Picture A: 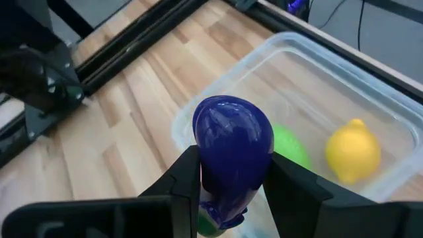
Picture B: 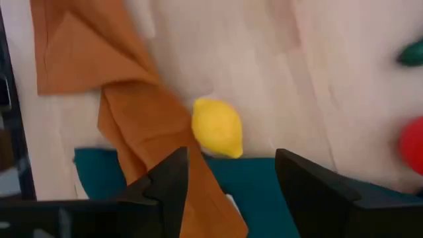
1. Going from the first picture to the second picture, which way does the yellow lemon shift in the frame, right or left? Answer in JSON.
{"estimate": "left"}
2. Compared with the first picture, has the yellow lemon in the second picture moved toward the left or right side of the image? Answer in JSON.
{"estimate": "left"}
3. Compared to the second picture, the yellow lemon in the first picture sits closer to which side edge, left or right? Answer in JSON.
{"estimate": "right"}
